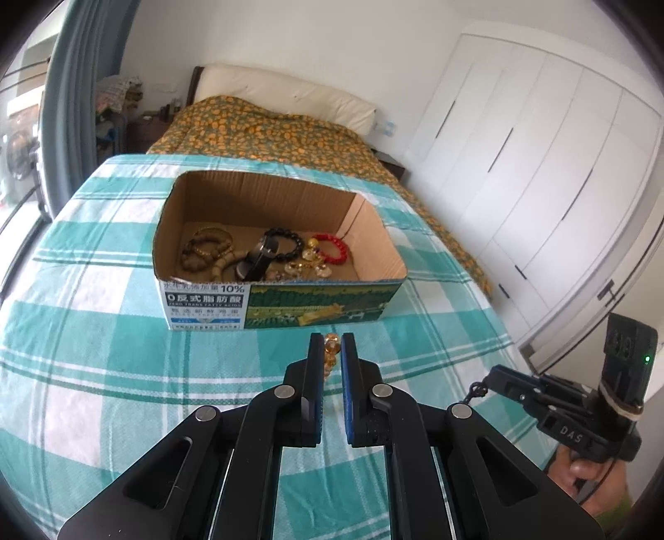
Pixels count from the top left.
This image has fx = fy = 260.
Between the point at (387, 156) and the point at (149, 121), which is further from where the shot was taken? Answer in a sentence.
Of the point at (149, 121) and the point at (387, 156), the camera is farther from the point at (387, 156).

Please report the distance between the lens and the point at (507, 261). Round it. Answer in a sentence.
Along the camera's viewing axis, the point at (507, 261) is 1.7 m out.

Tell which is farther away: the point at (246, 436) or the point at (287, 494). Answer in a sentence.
Depth comparison of the point at (246, 436) and the point at (287, 494): the farther is the point at (287, 494).

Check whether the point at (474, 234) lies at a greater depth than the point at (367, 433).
Yes

